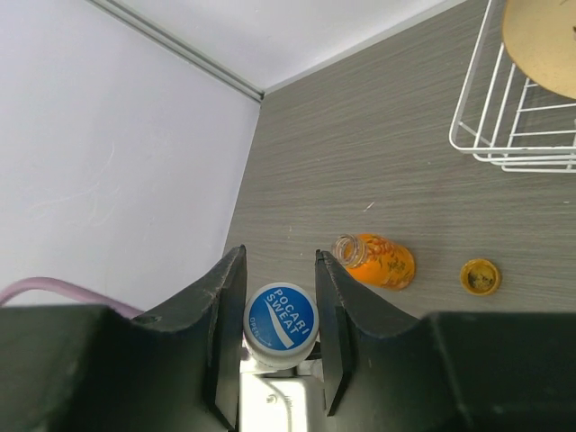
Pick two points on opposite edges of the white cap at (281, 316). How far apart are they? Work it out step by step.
Actual size: about 3.1 cm
Endpoints: (281, 283), (281, 369)
Size in the image = 369 - 283 = 86 px
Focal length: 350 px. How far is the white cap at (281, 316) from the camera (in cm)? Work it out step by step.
Depth = focal length * actual size / size in the image = 350 * 3.1 / 86 = 12.6 cm
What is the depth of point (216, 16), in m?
0.745
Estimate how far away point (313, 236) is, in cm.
63.4
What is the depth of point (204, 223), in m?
0.910
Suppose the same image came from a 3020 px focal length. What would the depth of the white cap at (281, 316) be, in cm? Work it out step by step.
Depth = focal length * actual size / size in the image = 3020 * 3.1 / 86 = 108.9 cm
